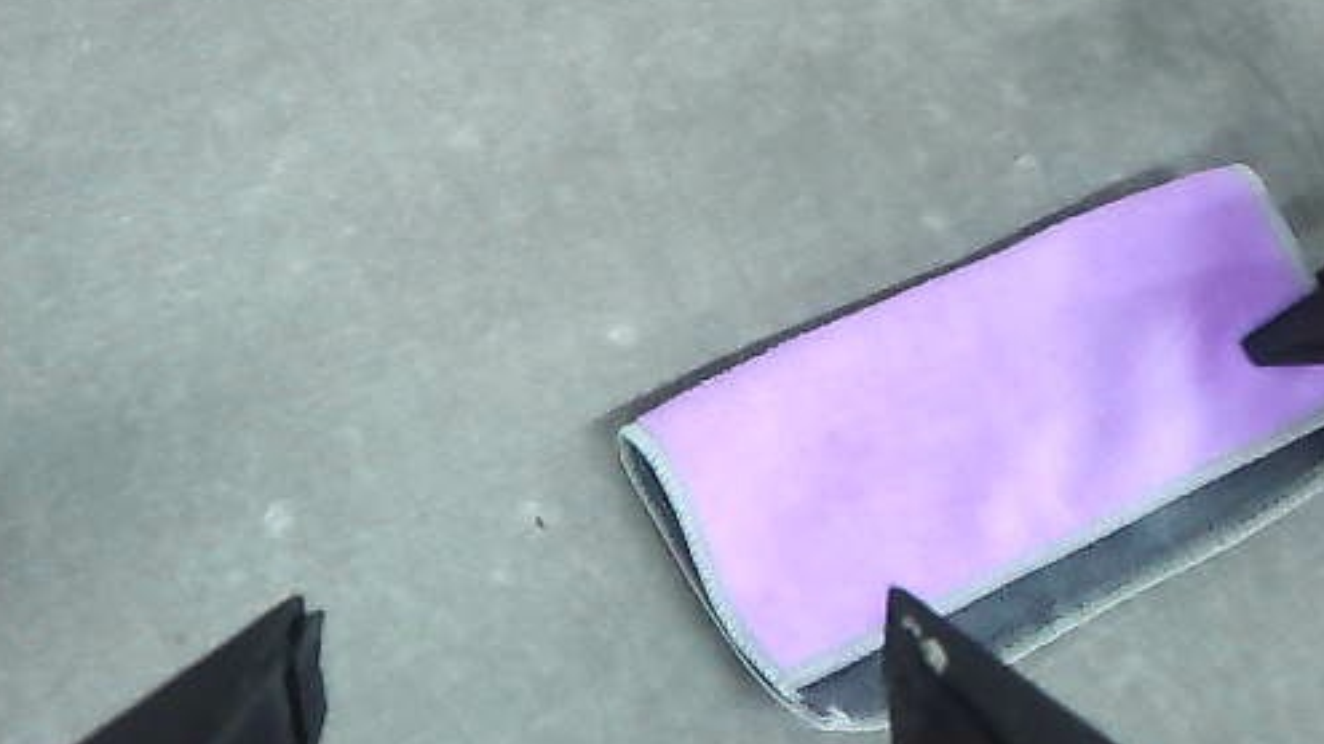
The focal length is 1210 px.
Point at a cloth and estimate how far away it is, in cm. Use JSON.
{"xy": [993, 442], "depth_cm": 41.3}
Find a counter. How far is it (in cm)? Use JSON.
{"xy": [242, 105], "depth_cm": 41.4}
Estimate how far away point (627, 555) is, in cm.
38.9
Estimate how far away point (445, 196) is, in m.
0.417
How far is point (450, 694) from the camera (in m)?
0.366
